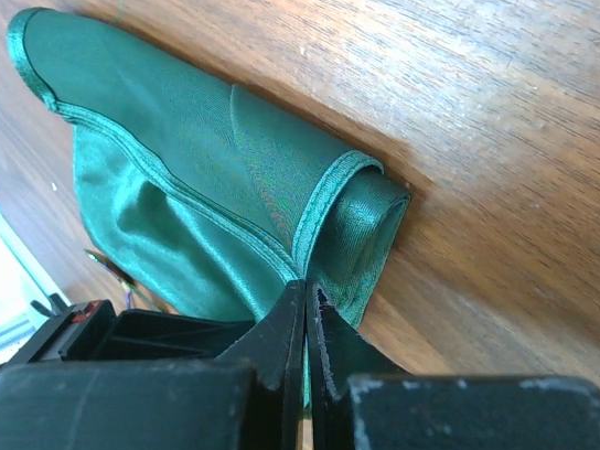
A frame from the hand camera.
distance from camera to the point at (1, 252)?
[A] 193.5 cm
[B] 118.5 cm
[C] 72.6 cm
[C] 72.6 cm

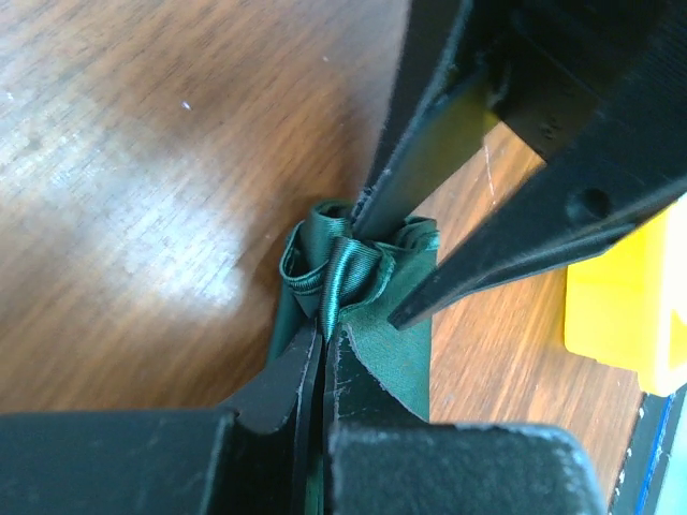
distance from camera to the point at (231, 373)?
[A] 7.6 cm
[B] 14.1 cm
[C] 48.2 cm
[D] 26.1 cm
[B] 14.1 cm

